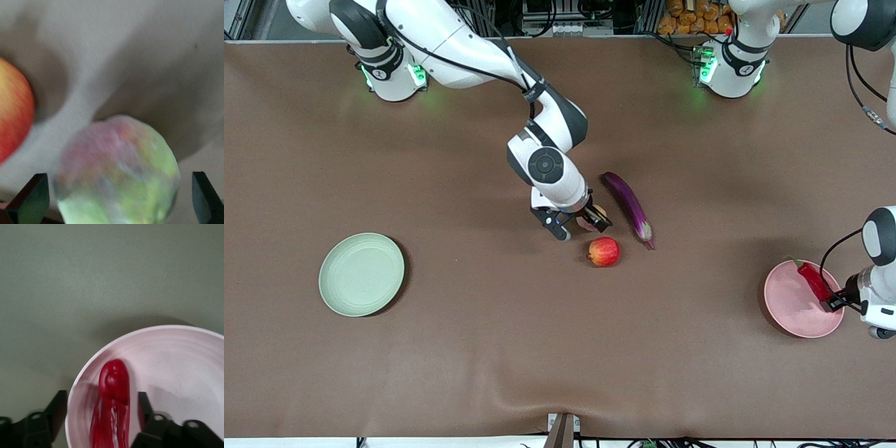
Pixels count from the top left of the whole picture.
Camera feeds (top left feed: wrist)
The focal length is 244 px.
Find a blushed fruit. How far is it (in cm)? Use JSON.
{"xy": [117, 176], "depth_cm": 12.8}
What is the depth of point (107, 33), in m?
0.157
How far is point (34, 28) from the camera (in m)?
0.161
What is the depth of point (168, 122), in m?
0.174
